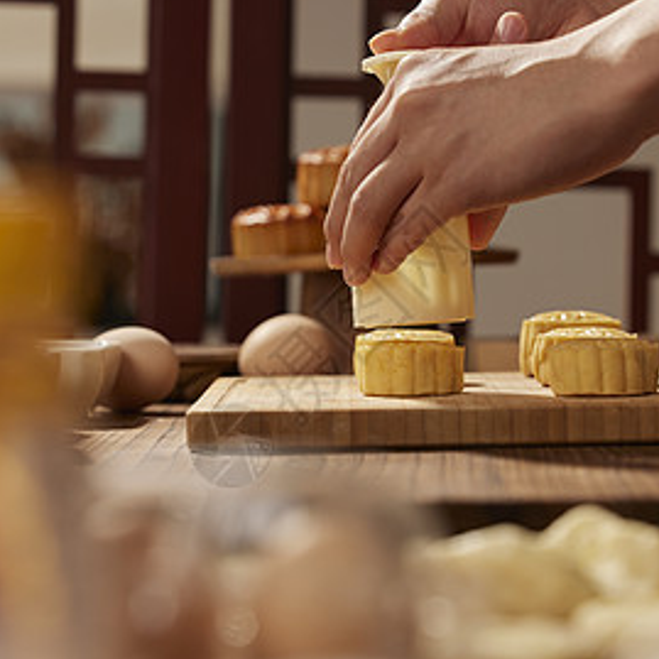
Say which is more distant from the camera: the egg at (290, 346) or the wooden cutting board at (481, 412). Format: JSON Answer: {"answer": "egg"}
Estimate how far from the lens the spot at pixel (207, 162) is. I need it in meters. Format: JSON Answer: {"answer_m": 1.540}
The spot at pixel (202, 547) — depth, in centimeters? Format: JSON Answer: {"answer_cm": 54.1}
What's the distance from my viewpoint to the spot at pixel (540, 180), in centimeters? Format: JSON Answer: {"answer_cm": 93.5}
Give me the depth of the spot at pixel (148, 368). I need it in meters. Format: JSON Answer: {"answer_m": 1.092}
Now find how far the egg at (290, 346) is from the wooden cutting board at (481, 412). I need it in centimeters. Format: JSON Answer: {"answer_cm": 25.4}
